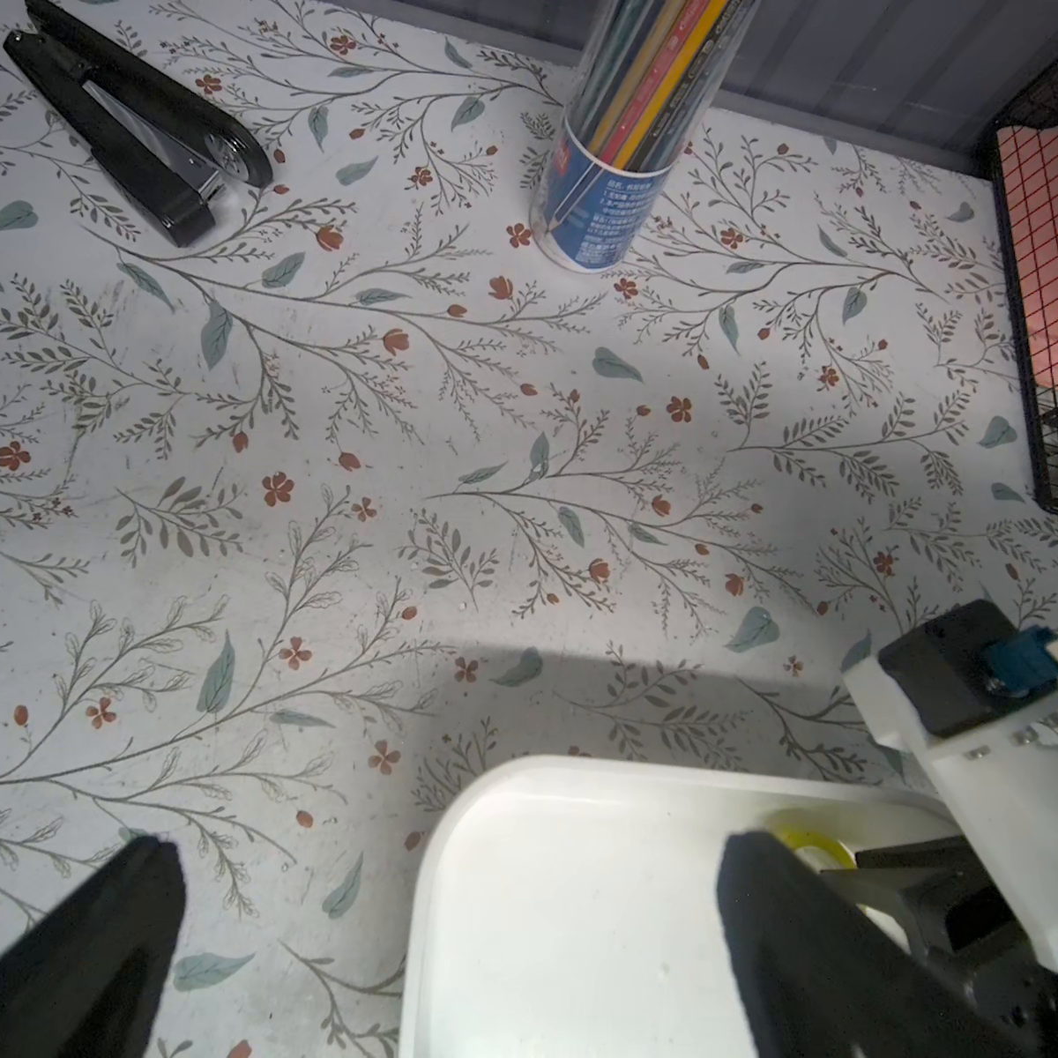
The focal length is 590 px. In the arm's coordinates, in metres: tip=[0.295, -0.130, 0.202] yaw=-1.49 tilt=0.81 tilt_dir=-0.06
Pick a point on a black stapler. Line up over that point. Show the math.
Black stapler: pixel (159, 137)
Going straight down, the gripper lands at: (384, 787)
Gap right in the image ≈ -0.134 m
Gap up in the image ≈ 0.316 m
Image right, in the arm's axes = (cos(yaw), sin(yaw)) = (cos(-1.49), sin(-1.49)) = (0.081, -0.997)
Image up, in the arm's axes = (-sin(yaw), cos(yaw)) = (0.997, 0.081)
Move = gap right · image right + gap up · image up = -0.134 · (0.081, -0.997) + 0.316 · (0.997, 0.081) = (0.304, 0.159) m
New position = tip + move = (0.295, -0.130) + (0.304, 0.159) = (0.599, 0.029) m
Distance to move = √(0.304² + 0.159²) = 0.343 m
Lined up already (within 0.02 m)? 0.343 ≥ 0.02, so no
